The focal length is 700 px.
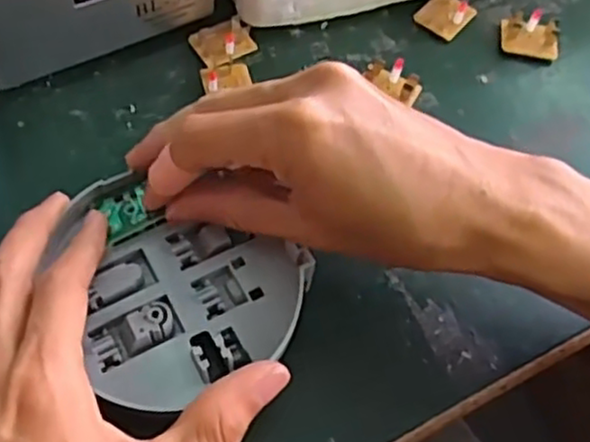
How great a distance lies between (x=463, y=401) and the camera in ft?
0.951

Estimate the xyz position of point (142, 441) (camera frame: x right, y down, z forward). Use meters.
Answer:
(-0.051, 0.073, 0.232)

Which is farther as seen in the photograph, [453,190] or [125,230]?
[125,230]

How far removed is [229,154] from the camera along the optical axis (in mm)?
247

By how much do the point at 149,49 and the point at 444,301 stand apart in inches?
7.69

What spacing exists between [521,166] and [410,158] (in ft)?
0.164

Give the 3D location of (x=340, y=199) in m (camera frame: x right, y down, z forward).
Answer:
(0.015, -0.008, 0.244)

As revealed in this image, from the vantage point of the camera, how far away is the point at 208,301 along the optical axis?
0.281m

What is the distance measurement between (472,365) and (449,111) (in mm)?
136

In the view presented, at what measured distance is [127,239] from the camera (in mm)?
292

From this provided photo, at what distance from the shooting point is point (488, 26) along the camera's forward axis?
40.0 centimetres

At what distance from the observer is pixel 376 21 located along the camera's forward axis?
1.289ft

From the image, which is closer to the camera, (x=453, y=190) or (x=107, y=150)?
(x=453, y=190)

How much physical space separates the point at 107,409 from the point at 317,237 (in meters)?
0.096

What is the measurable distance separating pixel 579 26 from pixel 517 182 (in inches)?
7.49

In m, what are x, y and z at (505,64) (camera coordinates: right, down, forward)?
(0.114, -0.085, 0.389)

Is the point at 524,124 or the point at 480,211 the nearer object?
the point at 480,211

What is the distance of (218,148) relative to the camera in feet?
0.813

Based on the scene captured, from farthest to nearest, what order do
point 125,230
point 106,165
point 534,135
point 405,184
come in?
point 534,135 > point 106,165 > point 125,230 > point 405,184

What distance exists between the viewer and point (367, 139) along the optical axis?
24.2 cm

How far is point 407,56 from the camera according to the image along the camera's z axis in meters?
0.383

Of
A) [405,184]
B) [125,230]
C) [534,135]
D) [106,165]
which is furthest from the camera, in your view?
[534,135]

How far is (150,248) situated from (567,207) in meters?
0.161
